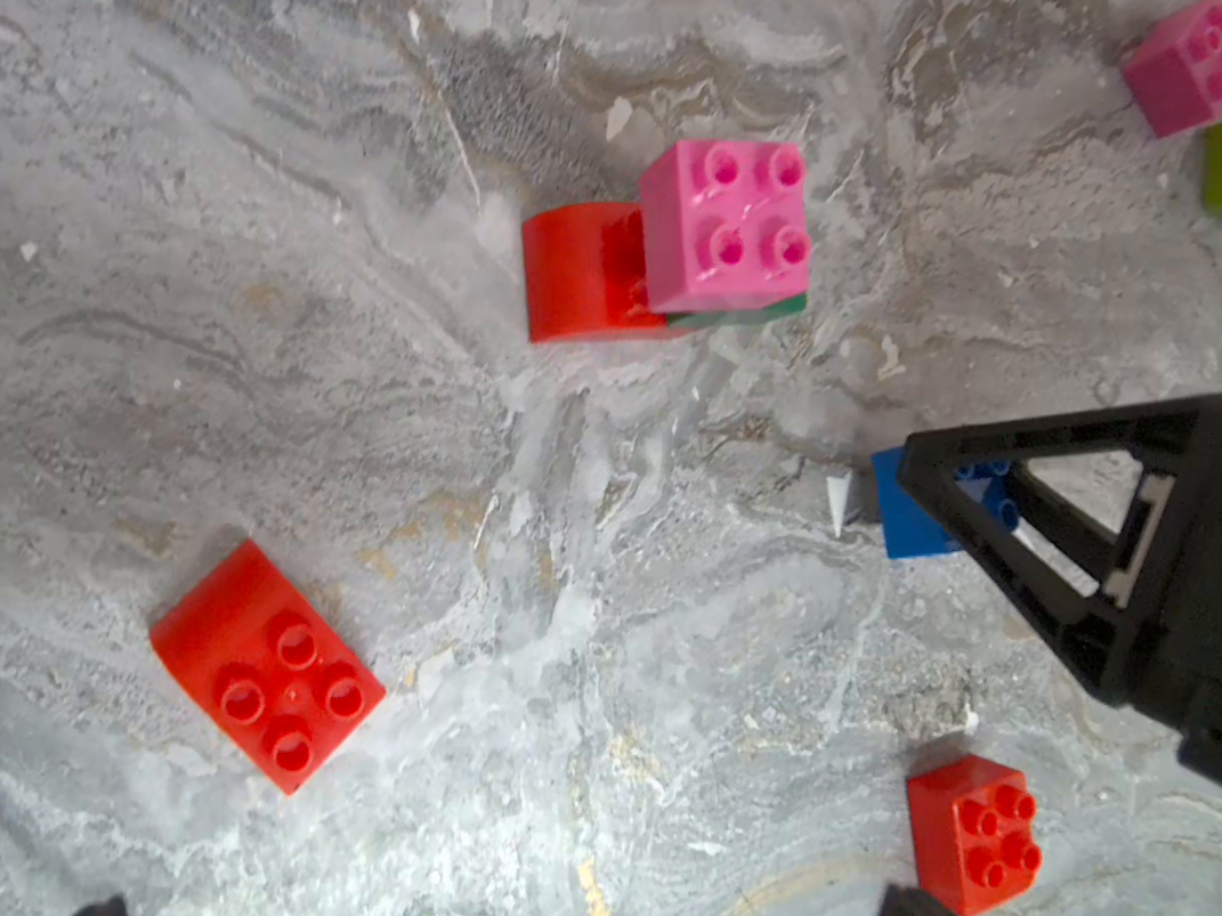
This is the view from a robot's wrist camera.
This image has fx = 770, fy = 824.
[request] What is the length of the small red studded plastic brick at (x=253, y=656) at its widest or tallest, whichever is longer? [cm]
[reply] I'd guess 4.7 cm.
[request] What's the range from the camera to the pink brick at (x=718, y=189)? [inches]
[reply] The depth is 6.5 in.
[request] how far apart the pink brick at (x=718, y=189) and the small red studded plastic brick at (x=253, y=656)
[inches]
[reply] They're about 5.5 in apart.
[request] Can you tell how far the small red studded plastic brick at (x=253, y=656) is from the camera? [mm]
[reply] The camera is 172 mm from the small red studded plastic brick at (x=253, y=656).
